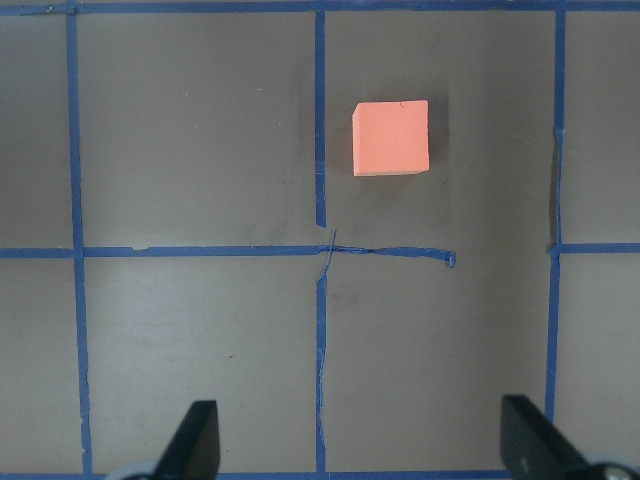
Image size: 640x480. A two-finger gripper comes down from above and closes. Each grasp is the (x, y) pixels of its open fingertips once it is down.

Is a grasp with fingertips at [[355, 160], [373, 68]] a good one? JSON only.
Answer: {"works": false, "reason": "finger_hits_object"}

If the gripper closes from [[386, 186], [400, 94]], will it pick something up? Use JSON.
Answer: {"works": true}

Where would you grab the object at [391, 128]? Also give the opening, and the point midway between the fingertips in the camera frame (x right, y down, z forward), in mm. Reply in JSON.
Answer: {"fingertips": [[345, 141], [431, 140]], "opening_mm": 81, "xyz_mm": [62, -94, 433]}

